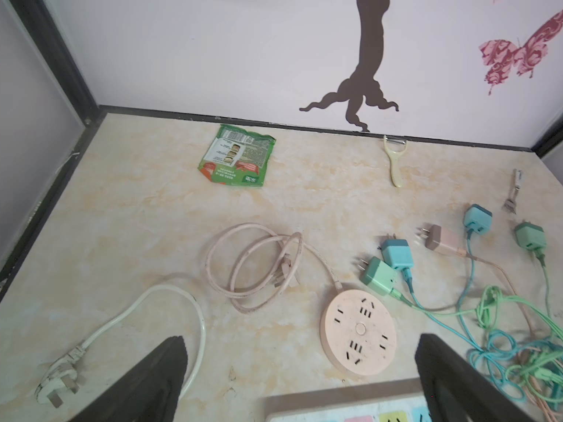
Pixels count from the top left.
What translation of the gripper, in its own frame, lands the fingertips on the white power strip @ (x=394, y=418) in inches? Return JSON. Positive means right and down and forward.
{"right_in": 4.4, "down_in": 9.5, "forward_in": 3.6}
